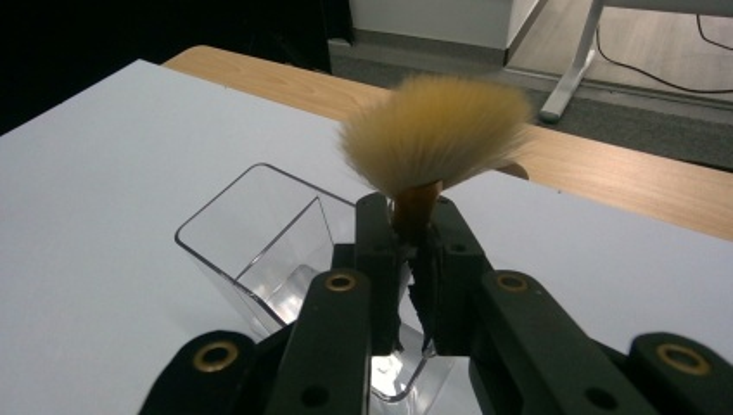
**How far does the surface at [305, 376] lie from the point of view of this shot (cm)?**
Roughly 5.2 cm.

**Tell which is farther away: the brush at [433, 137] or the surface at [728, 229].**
Looks like the surface at [728, 229].

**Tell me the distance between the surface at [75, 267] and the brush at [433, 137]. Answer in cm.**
approx 34.8 cm

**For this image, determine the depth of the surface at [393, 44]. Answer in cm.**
Roughly 180.6 cm from the viewpoint.

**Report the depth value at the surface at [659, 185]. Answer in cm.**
About 31.5 cm.

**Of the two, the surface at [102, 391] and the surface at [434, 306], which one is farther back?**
Farther: the surface at [102, 391]

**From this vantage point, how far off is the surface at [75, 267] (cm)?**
It's about 30.7 cm away.

